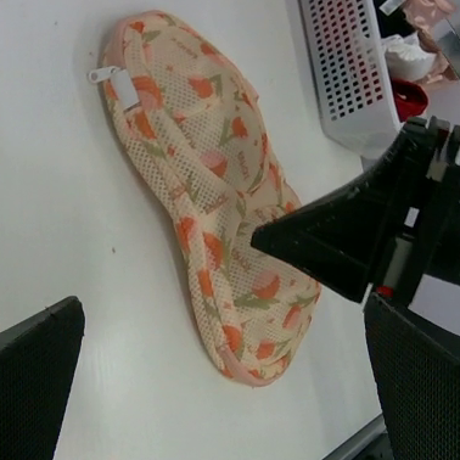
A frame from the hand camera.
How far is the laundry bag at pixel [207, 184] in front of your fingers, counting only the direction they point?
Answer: 162 mm
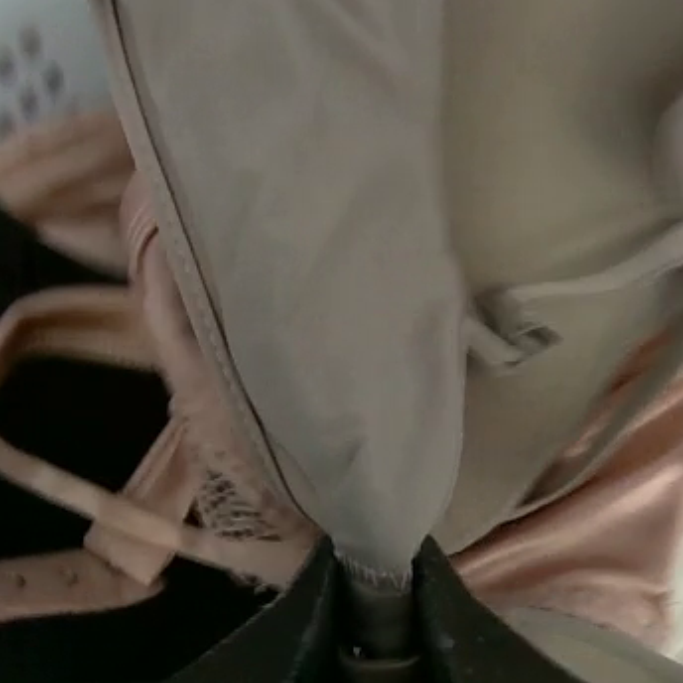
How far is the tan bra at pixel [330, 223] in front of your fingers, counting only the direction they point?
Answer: 12 mm
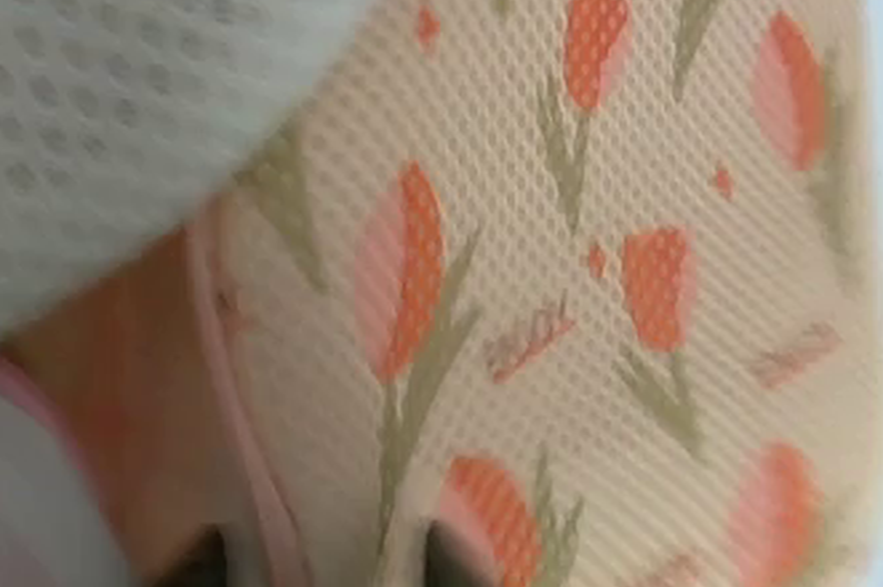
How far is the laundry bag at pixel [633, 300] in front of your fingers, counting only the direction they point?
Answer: 49 mm
